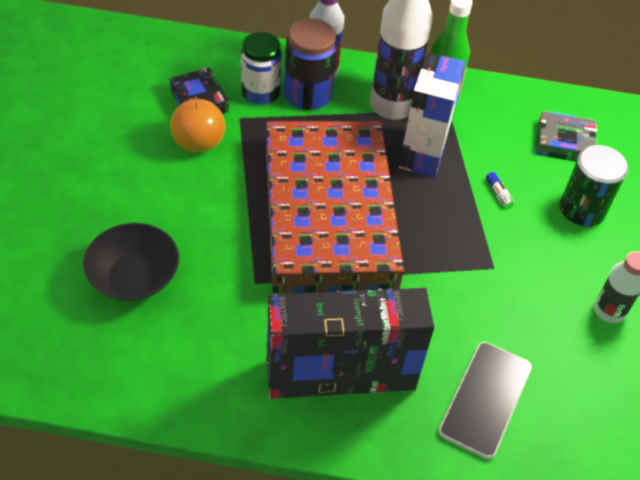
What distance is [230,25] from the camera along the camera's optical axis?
10.094 ft

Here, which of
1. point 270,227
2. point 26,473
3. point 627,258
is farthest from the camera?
point 26,473

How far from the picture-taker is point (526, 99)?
1.57m

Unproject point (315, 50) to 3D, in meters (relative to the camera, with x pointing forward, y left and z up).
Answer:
(1.417, 0.007, 0.293)

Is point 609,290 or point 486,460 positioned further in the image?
point 609,290

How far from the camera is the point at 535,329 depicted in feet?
4.21

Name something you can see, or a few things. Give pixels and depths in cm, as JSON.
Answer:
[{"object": "jar", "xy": [310, 64], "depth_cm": 143.4}]

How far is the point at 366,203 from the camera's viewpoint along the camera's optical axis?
1.34m

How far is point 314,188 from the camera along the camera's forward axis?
4.431 ft

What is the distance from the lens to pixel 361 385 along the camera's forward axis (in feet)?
3.89

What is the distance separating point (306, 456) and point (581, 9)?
254.9 cm

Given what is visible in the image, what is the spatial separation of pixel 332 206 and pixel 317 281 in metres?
0.12

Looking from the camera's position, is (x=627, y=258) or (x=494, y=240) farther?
(x=494, y=240)

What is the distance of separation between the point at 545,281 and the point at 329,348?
0.40 meters

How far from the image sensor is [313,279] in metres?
1.27

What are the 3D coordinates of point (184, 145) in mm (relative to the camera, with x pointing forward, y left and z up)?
(1409, 209, 145)

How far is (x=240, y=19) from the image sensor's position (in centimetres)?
309.9

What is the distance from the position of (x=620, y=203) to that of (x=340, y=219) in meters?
0.46
